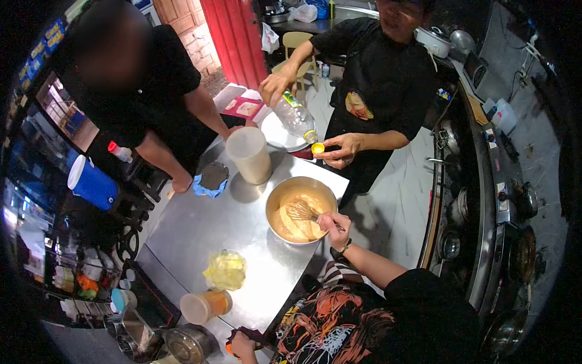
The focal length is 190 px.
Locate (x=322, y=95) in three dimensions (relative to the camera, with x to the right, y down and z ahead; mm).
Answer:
(387, -1044, 2079)

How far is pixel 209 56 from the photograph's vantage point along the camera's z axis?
262.5 centimetres

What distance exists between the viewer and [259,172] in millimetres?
656

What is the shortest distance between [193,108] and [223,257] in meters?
0.54

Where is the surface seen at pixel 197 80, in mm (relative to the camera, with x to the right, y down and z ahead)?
(-325, -348, 520)

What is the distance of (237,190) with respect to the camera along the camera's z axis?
0.71 m

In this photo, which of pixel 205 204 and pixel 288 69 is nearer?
pixel 288 69

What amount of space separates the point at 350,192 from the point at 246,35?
1.75m

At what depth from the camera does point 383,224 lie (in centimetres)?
130.3

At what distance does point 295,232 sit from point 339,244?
212 mm

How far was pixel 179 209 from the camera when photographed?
688 mm

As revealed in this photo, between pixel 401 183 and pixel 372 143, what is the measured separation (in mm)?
1206

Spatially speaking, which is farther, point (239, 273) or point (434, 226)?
point (434, 226)

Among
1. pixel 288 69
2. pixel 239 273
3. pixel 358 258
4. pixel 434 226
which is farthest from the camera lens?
pixel 434 226

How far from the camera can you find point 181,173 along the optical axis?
68.5 centimetres

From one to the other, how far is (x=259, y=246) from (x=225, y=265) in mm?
138

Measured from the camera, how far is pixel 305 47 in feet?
1.79

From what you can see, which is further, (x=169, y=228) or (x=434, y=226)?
(x=434, y=226)

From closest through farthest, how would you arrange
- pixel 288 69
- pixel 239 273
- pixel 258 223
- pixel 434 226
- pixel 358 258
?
pixel 358 258, pixel 288 69, pixel 239 273, pixel 258 223, pixel 434 226

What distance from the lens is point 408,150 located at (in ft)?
5.16

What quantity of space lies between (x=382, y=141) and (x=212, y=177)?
652 mm

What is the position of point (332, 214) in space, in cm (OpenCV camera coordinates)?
(9.7, 7.6, 42.9)

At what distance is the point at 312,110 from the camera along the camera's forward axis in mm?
2019
